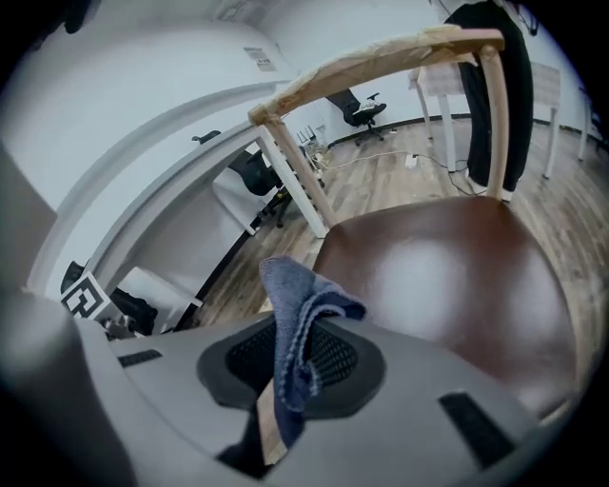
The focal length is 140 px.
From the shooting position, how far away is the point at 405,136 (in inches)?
52.76

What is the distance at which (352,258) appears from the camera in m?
0.226

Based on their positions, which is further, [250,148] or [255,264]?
[250,148]

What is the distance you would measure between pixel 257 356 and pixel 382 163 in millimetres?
1647

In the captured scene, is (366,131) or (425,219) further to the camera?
(366,131)

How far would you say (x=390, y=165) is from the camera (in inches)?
42.36

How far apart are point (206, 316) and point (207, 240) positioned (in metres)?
0.690

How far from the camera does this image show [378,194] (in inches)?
36.26

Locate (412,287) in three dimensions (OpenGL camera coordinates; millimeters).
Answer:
(145, -56, -147)

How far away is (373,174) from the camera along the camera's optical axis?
3.689 ft

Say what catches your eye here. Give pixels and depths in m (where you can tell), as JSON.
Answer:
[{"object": "pale wooden backrest", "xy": [382, 58]}, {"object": "cloth", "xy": [303, 314], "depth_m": 0.084}]

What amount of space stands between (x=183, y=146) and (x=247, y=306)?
4.877ft

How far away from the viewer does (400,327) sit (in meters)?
0.130

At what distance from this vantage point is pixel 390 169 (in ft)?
3.408

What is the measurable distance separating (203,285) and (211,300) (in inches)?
7.43

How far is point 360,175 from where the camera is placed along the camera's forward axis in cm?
123.0

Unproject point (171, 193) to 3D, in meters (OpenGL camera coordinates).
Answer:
(-0.358, 0.143, -0.325)

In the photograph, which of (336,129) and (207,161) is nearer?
(207,161)
